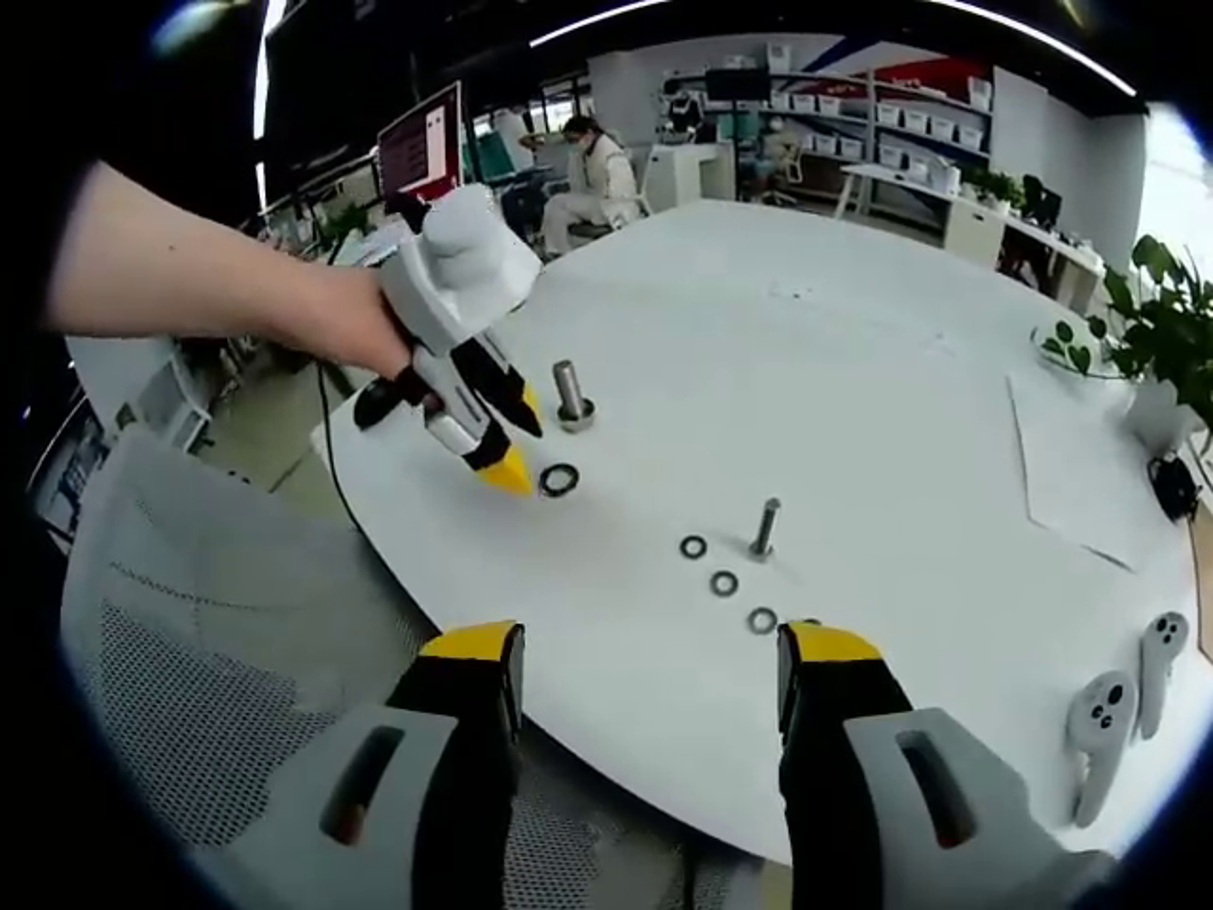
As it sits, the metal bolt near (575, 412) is 0.063 meters tall.
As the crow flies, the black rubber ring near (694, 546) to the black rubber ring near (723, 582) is 0.034 meters.
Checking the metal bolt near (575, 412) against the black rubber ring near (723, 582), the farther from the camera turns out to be the metal bolt.
